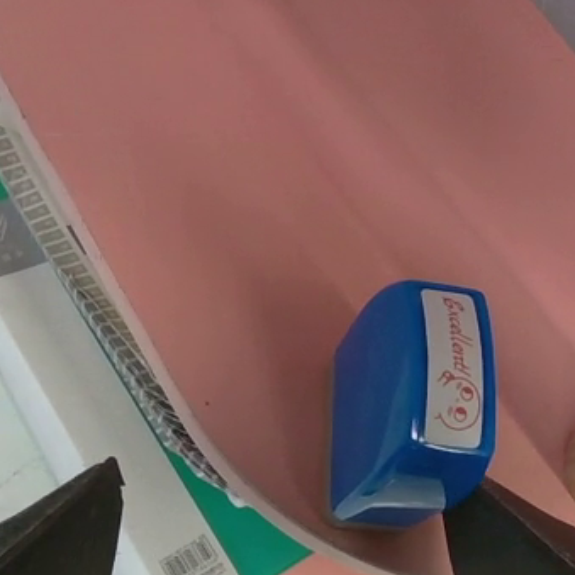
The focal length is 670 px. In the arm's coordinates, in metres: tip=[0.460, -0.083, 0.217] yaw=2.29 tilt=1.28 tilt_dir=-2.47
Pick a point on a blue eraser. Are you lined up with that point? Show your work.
Blue eraser: pixel (414, 362)
Where the gripper would land if it went straight down: (277, 485)
Gap right in the image ~ 0.017 m
Gap up in the image ~ 0.010 m
Image right, in the arm's axes = (cos(yaw), sin(yaw)) = (cos(2.29), sin(2.29)) = (-0.659, 0.752)
Image up, in the arm's axes = (-sin(yaw), cos(yaw)) = (-0.752, -0.659)
Move = gap right * image right + gap up * image up = 0.017 * (-0.659, 0.752) + 0.010 * (-0.752, -0.659) = (-0.019, 0.006) m
Goal = tip + move = (0.460, -0.083) + (-0.019, 0.006) = (0.441, -0.077) m
Length of the move = sqrt((-0.019)**2 + 0.006**2) = 0.01992 m
Lined up (within 0.02 m)? 0.01992 < 0.02, so yes
